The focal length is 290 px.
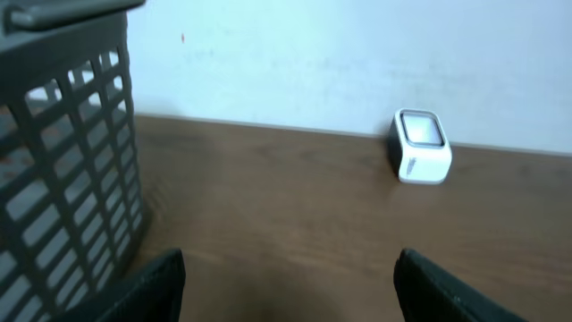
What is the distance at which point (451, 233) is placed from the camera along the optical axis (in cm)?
42.6

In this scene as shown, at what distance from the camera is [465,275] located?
1.209 ft

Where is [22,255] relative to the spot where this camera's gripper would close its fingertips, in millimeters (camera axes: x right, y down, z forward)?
(-150, 20, 68)

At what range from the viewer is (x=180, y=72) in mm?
565

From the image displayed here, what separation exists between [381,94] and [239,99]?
11.17 inches

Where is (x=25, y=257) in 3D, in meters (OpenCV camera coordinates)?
(-0.151, 0.055, 0.166)

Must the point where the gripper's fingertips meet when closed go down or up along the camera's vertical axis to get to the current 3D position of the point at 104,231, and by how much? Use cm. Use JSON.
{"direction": "down", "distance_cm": 2.7}

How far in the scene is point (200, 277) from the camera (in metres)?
0.332

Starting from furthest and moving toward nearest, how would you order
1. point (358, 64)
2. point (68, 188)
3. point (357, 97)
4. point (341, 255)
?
point (357, 97)
point (358, 64)
point (341, 255)
point (68, 188)

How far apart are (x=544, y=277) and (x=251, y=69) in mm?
553

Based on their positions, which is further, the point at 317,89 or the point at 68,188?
the point at 317,89

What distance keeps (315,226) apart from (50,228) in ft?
0.987

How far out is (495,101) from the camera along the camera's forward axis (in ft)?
1.896

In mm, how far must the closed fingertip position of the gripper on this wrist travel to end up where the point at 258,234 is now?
304

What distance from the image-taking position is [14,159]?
0.149m

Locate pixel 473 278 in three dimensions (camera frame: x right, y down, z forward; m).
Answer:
(0.236, 0.149, 0.366)

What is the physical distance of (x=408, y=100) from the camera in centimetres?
58.3

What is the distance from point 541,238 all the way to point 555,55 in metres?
0.337

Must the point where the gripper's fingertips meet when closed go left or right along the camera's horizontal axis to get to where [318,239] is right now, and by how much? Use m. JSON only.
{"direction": "right", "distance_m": 0.042}

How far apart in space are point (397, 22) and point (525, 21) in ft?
0.716

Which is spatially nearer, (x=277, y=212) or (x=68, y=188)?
(x=68, y=188)

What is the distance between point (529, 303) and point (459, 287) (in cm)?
40.2

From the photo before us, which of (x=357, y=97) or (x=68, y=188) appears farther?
(x=357, y=97)

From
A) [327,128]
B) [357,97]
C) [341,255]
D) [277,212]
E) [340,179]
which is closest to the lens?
[341,255]

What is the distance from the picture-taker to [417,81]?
0.558 metres

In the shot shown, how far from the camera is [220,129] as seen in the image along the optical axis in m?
0.594

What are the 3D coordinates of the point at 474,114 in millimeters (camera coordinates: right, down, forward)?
(385, -98, 597)
